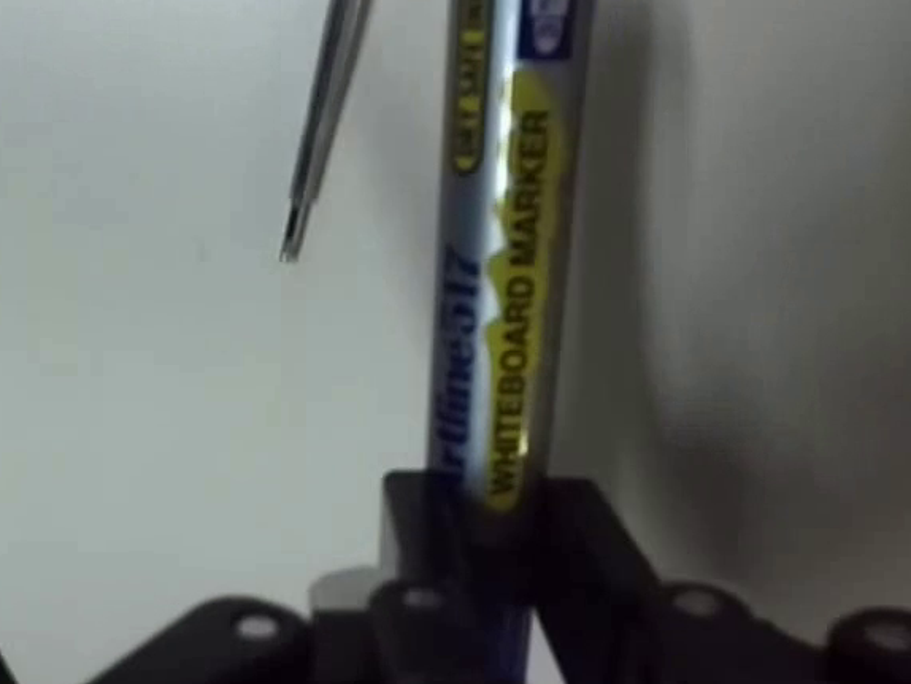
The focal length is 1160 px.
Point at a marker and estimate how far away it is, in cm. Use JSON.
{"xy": [519, 192], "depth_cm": 14.8}
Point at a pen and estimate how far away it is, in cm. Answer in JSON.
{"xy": [329, 81], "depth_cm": 23.6}
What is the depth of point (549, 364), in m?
0.16
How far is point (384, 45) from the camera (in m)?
0.23
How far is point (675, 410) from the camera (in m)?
0.26
